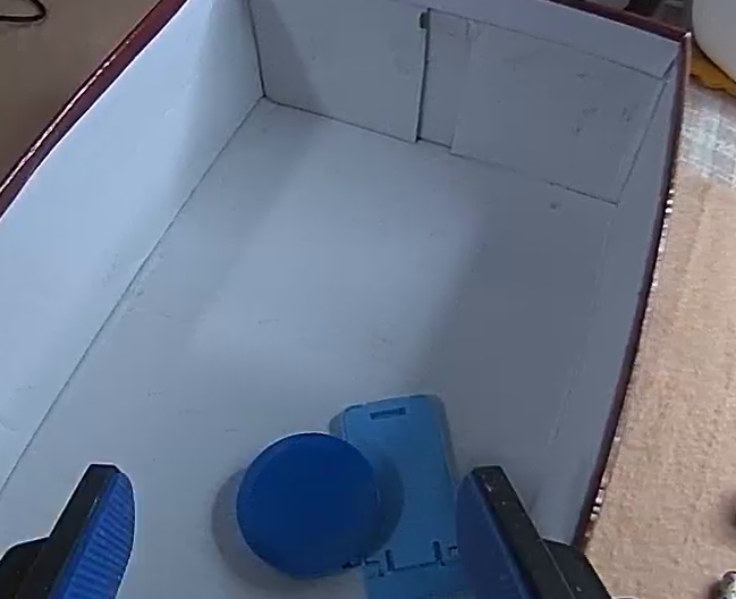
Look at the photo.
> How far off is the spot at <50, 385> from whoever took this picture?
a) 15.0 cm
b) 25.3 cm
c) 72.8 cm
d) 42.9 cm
b
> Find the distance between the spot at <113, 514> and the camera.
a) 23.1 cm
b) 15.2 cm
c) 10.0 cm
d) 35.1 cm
c
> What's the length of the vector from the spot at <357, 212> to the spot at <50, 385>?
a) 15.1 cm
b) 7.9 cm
a
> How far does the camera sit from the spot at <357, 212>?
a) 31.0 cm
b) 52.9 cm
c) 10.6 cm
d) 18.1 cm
a
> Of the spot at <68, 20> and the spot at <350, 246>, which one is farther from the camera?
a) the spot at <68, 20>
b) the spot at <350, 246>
a
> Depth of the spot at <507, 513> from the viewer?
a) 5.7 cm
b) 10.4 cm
b
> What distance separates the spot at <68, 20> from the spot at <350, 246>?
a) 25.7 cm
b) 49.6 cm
a
